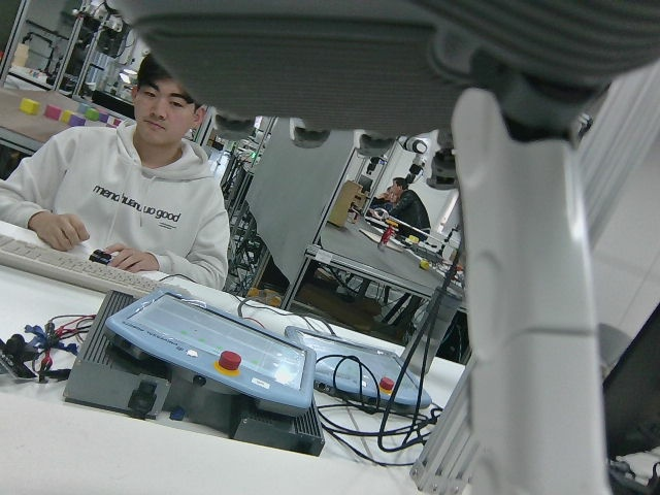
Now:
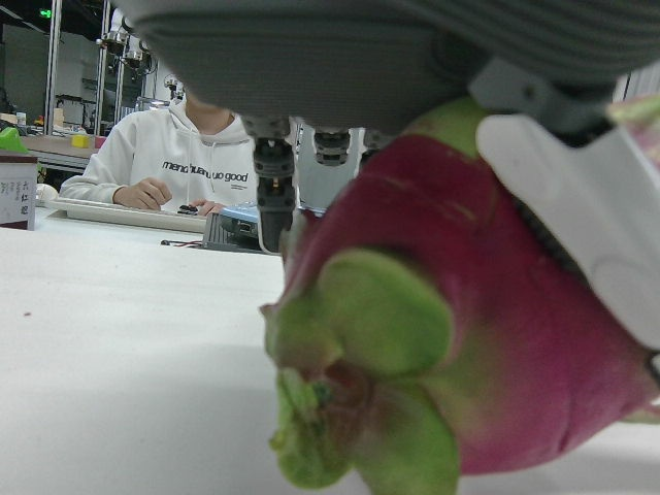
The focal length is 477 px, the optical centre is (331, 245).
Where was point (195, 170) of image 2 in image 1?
[126, 201]
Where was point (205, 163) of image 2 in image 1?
[139, 195]
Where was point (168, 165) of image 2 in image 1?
[99, 190]
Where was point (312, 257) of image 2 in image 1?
out of view
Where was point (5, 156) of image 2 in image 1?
out of view
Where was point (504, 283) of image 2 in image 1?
out of view
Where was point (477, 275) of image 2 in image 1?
out of view
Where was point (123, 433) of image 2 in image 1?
out of view
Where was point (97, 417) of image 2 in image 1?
out of view
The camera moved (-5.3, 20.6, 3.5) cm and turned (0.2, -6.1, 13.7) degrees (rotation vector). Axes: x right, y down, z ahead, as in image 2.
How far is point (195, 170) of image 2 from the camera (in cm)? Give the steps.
Match in image 1: (126, 201)
Lens distortion: small
With the camera's turn undone = (126, 201) rotated by (-0.2, 6.1, -13.7) degrees = (179, 246)
Disparity in y = 246 − 170 = 76 px
Pixels from centre = 246 − 245 = 1 px
Depth = (focal length × move down − pixels from centre × move ahead) / disparity = (477 × 20.6 − 1 × 3.5) / 76 = (9826.2 − 3.5) / 76 = 9822.7 / 76 = 129.2 cm
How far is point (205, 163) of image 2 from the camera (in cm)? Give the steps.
Match in image 1: (139, 195)
Lens distortion: small
With the camera's turn undone = (139, 195) rotated by (-0.2, 6.1, -13.7) degrees = (190, 238)
Disparity in y = 238 − 163 = 75 px
Pixels from centre = 238 − 245 = -7 px
Depth = (focal length × move down − pixels from centre × move ahead) / disparity = (477 × 20.6 − (-7) × 3.5) / 75 = (9826.2 − (-24.5)) / 75 = 9850.7 / 75 = 131.3 cm
